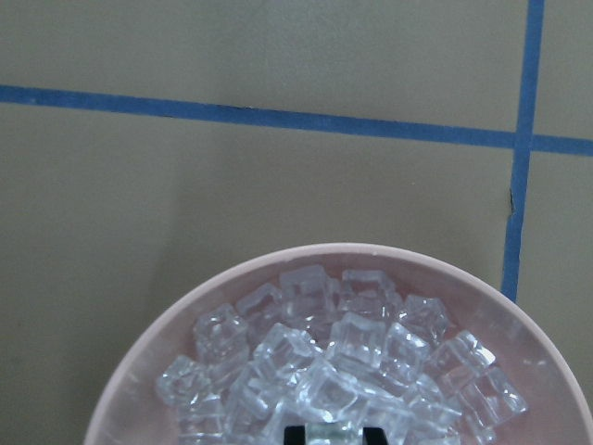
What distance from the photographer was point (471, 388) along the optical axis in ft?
0.673

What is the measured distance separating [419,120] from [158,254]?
0.174 meters

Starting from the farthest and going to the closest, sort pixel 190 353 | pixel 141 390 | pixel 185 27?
pixel 185 27
pixel 190 353
pixel 141 390

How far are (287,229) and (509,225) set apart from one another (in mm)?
134

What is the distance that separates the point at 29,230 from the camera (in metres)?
0.251

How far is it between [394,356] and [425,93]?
15.3 centimetres

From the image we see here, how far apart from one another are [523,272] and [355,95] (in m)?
0.147

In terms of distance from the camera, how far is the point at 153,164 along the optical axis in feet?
0.827

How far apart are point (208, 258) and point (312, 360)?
0.296ft

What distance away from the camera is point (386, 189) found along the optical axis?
25.6cm

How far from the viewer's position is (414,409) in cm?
20.4

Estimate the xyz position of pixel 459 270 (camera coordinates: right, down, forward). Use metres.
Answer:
(0.060, 0.018, 0.161)

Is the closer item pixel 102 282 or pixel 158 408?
pixel 158 408

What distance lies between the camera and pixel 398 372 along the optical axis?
8.04 inches

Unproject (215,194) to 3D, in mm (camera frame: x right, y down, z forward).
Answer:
(-49, -16, 253)

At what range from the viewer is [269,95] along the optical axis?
253 mm

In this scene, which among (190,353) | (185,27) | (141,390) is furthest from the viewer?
(185,27)

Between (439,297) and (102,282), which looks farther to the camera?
(102,282)

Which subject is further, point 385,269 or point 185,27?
point 185,27

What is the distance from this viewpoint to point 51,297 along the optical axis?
0.252m

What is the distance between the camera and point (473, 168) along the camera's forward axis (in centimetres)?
25.7

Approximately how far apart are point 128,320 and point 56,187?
89 mm

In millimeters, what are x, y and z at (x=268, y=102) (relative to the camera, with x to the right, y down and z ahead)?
(-17, -70, 253)
